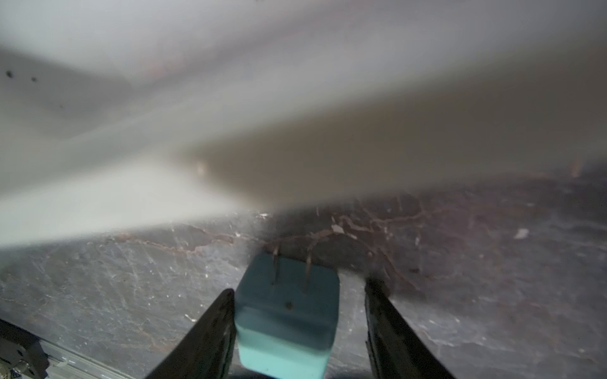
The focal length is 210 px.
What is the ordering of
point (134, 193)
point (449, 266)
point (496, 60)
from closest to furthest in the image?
point (496, 60)
point (449, 266)
point (134, 193)

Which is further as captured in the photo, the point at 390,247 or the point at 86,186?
the point at 86,186

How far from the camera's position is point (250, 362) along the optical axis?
9.1 centimetres

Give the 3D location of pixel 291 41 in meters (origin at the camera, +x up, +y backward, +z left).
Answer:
(0.044, -0.069, 0.003)

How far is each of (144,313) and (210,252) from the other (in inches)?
3.48

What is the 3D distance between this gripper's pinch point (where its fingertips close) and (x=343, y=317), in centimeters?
3.0

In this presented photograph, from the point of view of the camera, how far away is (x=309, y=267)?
0.320 feet

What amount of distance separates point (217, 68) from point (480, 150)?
9.3cm

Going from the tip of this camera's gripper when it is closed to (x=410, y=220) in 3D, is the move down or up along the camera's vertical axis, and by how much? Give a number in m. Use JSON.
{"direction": "up", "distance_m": 0.038}

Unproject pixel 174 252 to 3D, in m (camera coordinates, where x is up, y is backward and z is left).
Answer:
(-0.035, -0.119, 0.070)

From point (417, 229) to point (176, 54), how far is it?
0.110m

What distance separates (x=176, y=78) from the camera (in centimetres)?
8.0

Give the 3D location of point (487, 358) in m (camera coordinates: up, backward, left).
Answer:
(-0.077, -0.102, -0.090)

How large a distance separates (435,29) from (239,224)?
99 millimetres

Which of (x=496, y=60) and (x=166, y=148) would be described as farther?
(x=166, y=148)

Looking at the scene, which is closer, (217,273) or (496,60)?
(496,60)

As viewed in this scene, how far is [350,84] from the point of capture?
0.230ft

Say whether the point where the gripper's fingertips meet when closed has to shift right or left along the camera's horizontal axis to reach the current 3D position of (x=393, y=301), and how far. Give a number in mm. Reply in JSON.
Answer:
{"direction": "right", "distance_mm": 44}

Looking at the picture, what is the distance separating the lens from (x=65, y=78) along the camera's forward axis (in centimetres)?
8.9

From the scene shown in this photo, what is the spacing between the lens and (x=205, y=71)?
0.253 feet

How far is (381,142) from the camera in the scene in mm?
75

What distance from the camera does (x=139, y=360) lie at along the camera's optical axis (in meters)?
0.181

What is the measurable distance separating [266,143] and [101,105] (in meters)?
0.074

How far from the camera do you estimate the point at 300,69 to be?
7.1cm

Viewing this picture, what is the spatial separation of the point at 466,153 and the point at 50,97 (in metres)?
0.171

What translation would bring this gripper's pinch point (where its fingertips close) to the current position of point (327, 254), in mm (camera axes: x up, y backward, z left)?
(21, -3, -12)

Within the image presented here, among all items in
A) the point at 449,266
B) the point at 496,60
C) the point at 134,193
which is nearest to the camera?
the point at 496,60
